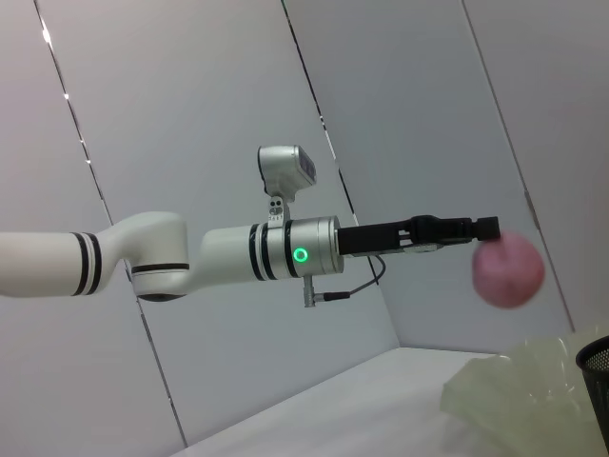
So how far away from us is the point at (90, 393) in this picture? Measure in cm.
84.8cm.
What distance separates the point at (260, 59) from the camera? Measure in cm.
101.4cm.
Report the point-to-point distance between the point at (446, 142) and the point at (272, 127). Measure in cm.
34.5cm.
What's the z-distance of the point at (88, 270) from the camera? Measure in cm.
55.9cm.
